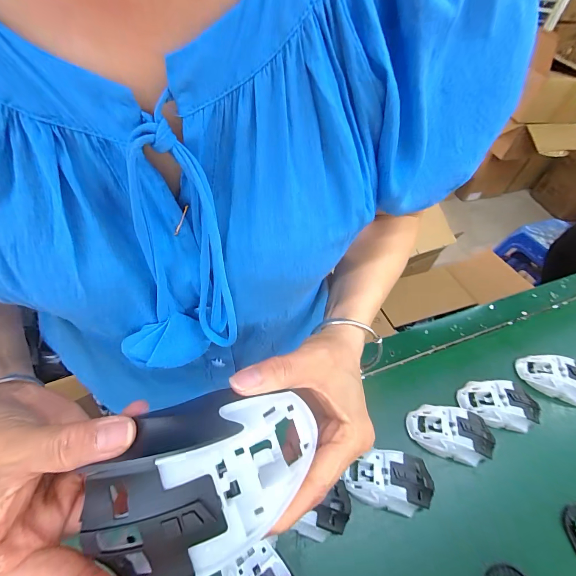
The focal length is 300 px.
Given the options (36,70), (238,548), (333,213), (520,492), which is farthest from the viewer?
(520,492)

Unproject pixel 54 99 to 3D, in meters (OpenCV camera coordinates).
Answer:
(-0.092, -0.074, 0.117)

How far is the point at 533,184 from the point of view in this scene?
2.103 meters

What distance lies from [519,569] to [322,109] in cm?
52.4

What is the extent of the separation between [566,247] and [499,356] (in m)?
0.931

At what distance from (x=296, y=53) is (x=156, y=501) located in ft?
0.672

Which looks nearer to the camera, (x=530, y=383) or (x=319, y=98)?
(x=319, y=98)

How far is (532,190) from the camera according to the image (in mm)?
2105

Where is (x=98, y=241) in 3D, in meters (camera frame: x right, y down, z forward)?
(-0.092, -0.023, 0.144)

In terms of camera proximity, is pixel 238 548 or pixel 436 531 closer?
pixel 238 548

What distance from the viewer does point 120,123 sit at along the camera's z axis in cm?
12.6

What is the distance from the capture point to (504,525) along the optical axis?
0.375 meters

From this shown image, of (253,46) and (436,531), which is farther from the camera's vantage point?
(436,531)

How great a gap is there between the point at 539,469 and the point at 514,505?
7.0 centimetres

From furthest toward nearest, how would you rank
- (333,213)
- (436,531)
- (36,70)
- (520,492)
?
(520,492)
(436,531)
(333,213)
(36,70)

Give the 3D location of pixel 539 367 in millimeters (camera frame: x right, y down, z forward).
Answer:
(413, 130, 496)

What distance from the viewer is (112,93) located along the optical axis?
118mm

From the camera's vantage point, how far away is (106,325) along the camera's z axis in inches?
7.35

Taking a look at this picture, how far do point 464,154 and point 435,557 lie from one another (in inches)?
16.97

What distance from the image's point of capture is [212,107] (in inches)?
5.25

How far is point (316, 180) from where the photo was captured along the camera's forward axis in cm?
15.9

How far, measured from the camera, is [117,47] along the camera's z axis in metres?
0.115

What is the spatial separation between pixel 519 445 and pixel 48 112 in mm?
612
